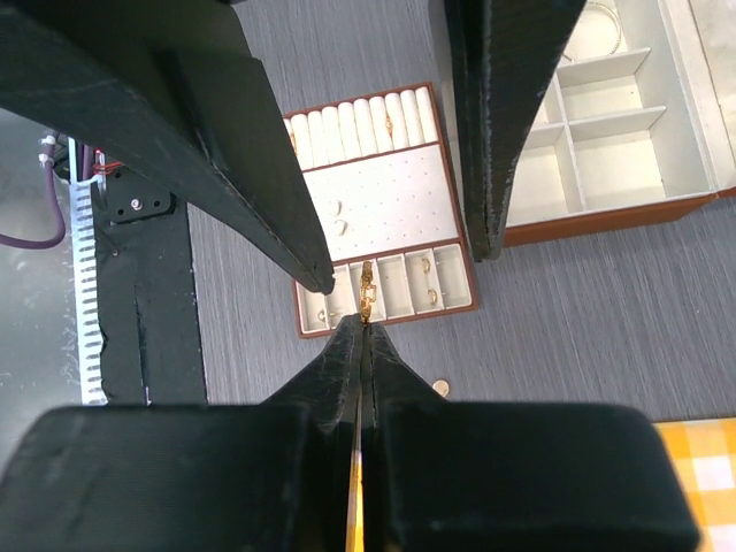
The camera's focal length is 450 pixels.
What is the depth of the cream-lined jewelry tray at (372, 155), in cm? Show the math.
Physical size ≈ 20.9 cm
Edges: (350, 100), (388, 322)
Size in the image = √((388 − 350)² + (322 − 100)²) = 225 px
Depth = focal length × physical size ÷ size in the image = 450 × 20.9 ÷ 225 = 41.8 cm
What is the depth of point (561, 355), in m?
0.380
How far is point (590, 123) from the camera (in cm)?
37.4
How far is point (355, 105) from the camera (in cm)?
41.8
